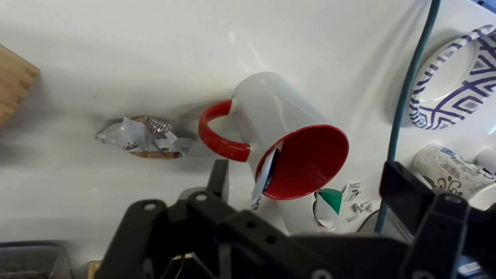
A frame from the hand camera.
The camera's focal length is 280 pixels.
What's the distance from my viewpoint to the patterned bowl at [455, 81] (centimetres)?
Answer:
about 41.3 centimetres
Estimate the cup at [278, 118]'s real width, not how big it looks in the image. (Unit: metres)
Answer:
about 0.077 metres
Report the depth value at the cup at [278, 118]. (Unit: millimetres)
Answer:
about 236 millimetres
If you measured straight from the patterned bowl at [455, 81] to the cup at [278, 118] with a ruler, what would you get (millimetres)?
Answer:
about 333 millimetres
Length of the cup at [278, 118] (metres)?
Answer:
about 0.127 metres
